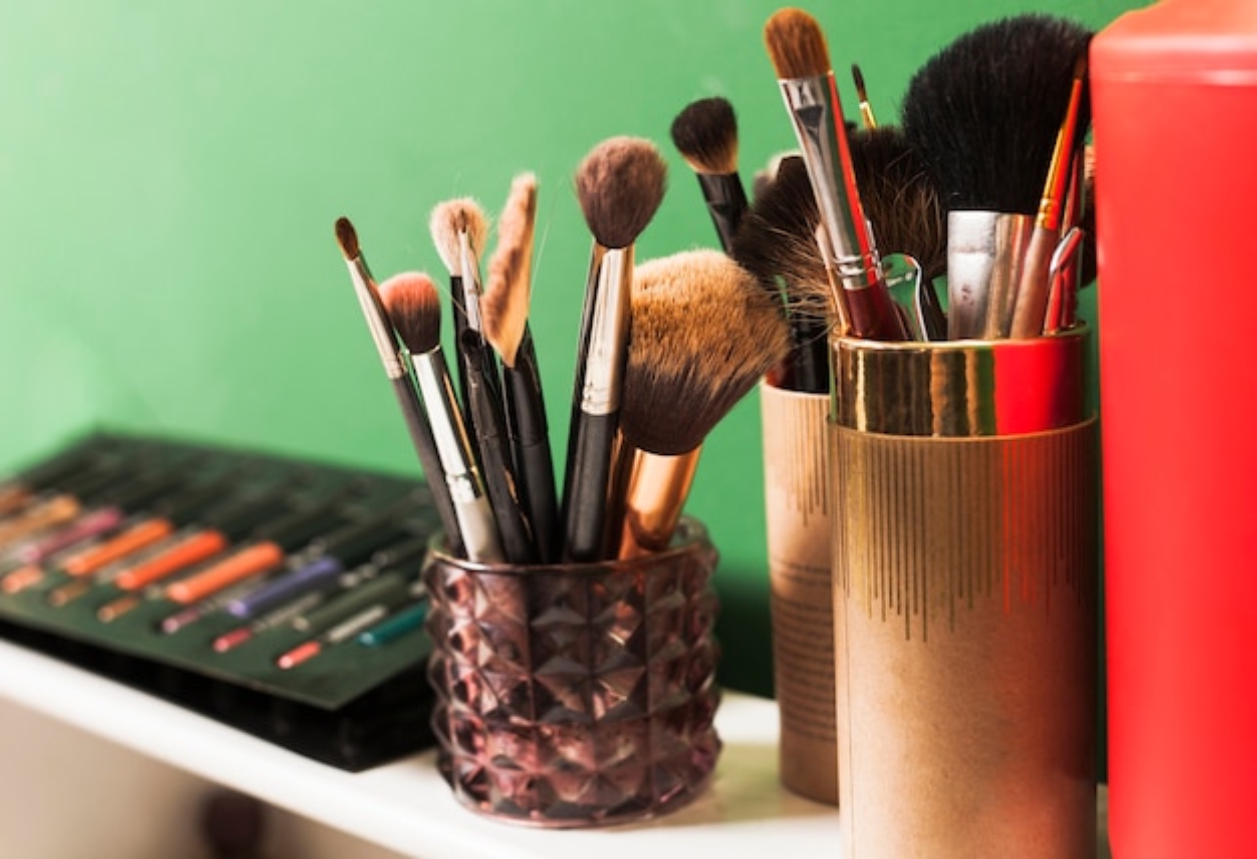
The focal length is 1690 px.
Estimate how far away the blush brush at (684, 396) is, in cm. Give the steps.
Edges: (682, 252), (657, 551)
Physical size parallel to the image plane ~ 9.0 cm
Apparent size = sqrt((682 - 657)**2 + (551 - 252)**2) = 300 px
Distance = focal length * physical size / apparent size = 1690 * 9.0 / 300 = 50.7 cm
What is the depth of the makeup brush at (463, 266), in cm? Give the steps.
Edges: (467, 197), (467, 418)
Physical size parallel to the image plane ~ 6.8 cm
Apparent size = 418 - 197 = 221 px
Distance = focal length * physical size / apparent size = 1690 * 6.8 / 221 = 52.0 cm
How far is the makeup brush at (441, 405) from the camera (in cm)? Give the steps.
Edges: (403, 274), (499, 565)
Physical size parallel to the image plane ~ 9.7 cm
Apparent size = sqrt((499 - 403)**2 + (565 - 274)**2) = 306 px
Distance = focal length * physical size / apparent size = 1690 * 9.7 / 306 = 53.6 cm
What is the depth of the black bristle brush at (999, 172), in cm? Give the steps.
Edges: (1039, 16), (950, 339)
Physical size parallel to the image plane ~ 8.8 cm
Apparent size = sqrt((1039 - 950)**2 + (339 - 16)**2) = 335 px
Distance = focal length * physical size / apparent size = 1690 * 8.8 / 335 = 44.4 cm
